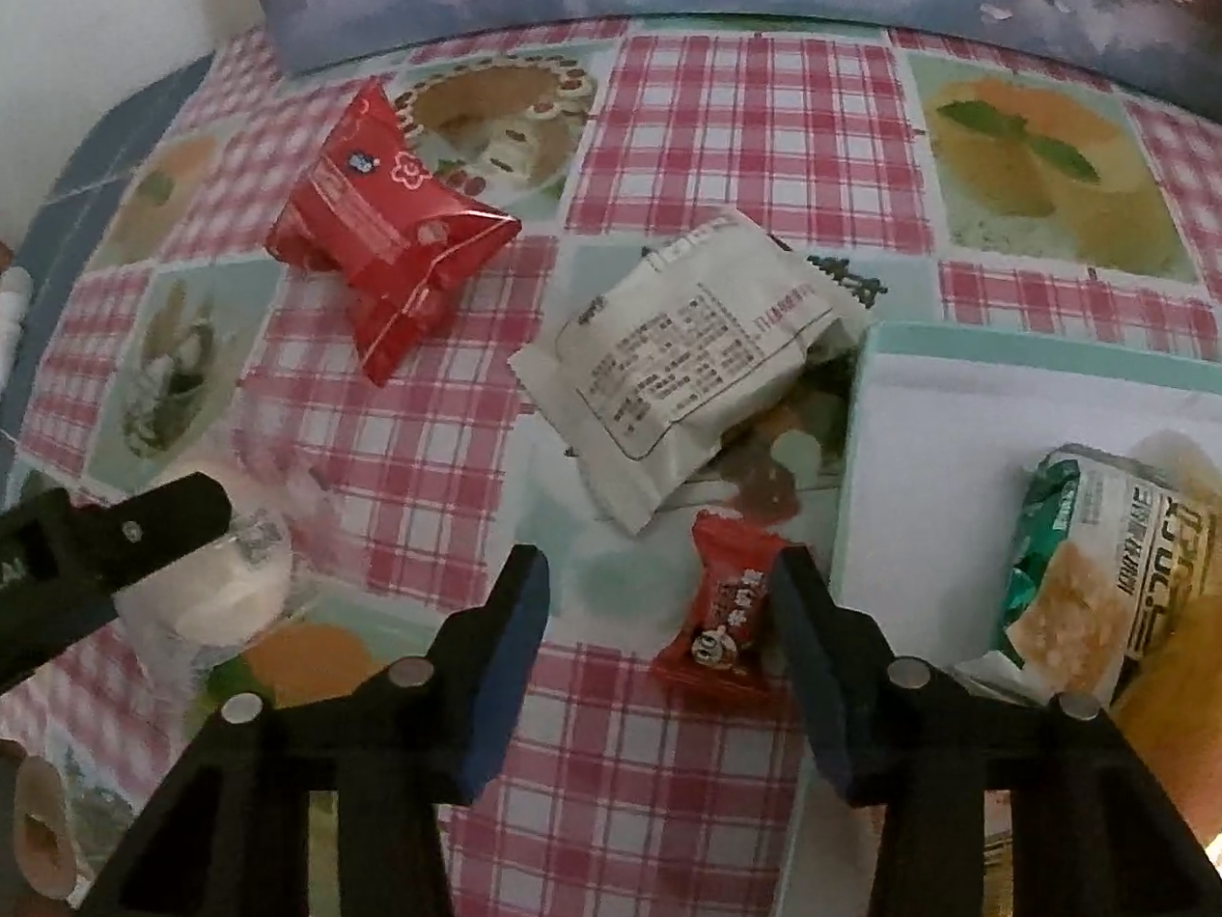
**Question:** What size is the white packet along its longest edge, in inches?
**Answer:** 3.3 in.

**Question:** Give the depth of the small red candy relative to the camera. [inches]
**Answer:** 5.0 in.

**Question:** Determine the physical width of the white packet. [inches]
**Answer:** 2.0 in.

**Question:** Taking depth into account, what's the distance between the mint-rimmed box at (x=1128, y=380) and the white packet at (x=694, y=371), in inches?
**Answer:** 5.0 in.

